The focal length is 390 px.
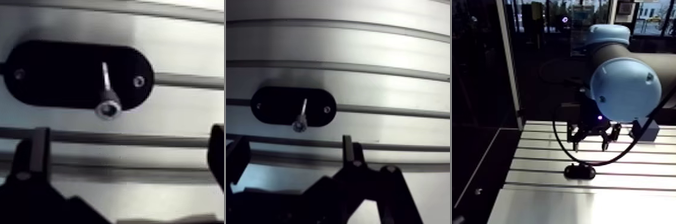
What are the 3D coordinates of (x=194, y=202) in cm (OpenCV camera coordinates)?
(7.1, 7.6, 31.7)

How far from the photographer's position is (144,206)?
12.26 inches

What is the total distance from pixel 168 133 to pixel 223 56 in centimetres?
7.2

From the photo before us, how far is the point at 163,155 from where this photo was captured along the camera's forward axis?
30.8 cm

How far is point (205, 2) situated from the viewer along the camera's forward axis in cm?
26.5

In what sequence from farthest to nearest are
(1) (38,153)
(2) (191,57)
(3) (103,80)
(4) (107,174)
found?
(4) (107,174), (2) (191,57), (3) (103,80), (1) (38,153)

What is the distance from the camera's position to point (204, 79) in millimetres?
292

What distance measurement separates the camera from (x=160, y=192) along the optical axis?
1.010ft

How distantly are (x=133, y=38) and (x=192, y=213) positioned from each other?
0.157 m

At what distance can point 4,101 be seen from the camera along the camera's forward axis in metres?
0.274

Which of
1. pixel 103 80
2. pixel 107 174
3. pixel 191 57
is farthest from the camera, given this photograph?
pixel 107 174

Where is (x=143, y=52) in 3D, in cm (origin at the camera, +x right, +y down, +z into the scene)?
(2.3, -4.2, 27.4)

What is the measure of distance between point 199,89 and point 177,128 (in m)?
0.034

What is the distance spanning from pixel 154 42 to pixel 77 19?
57 mm

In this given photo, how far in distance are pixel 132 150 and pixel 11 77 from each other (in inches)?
4.30

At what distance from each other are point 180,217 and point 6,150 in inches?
6.14

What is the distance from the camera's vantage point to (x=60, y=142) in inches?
11.53

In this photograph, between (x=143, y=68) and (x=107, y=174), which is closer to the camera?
(x=143, y=68)

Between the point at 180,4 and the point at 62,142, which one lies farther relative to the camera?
the point at 62,142

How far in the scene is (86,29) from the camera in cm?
26.3

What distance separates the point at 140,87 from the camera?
0.273 meters

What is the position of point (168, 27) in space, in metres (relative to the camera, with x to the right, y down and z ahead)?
(0.041, -0.059, 0.269)

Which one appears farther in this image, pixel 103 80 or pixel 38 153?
pixel 103 80
